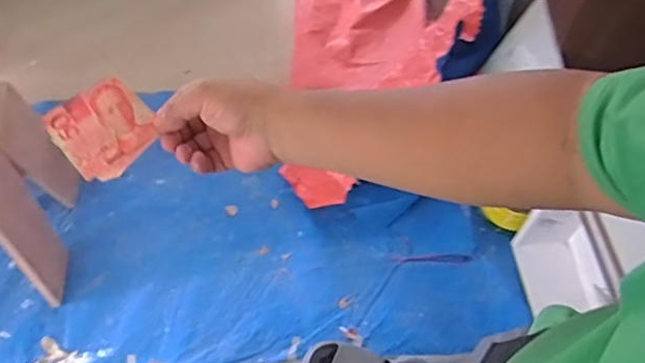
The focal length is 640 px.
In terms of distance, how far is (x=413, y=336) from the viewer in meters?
1.41

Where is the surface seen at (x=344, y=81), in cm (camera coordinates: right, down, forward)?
(6.1, -27.8, 176.6)

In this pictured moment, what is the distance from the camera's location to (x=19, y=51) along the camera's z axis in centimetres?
190.0

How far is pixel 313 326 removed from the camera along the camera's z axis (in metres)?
1.42

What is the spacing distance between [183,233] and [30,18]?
1045mm

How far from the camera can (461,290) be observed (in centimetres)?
146.1

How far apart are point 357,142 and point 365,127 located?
14 mm

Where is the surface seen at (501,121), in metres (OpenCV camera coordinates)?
(0.123, -0.041, 0.441)

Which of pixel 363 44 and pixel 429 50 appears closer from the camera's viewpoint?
pixel 429 50

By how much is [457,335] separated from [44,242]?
927mm

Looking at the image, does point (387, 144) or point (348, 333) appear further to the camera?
point (348, 333)

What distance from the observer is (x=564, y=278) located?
1.38 metres

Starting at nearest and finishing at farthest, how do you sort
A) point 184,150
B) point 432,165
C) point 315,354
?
point 432,165 → point 184,150 → point 315,354

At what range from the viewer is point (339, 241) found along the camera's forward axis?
1516mm

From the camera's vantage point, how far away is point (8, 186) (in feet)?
4.09

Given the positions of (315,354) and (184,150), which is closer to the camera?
(184,150)

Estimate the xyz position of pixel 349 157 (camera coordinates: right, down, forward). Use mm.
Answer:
(21, -19, 497)

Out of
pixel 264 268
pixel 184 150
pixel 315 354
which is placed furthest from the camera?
pixel 264 268

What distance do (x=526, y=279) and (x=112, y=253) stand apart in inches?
37.80

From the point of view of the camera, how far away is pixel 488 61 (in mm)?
1508

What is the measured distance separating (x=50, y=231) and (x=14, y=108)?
11.70 inches

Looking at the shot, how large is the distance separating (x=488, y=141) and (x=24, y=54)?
1.82 metres

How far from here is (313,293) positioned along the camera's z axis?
1.46 meters
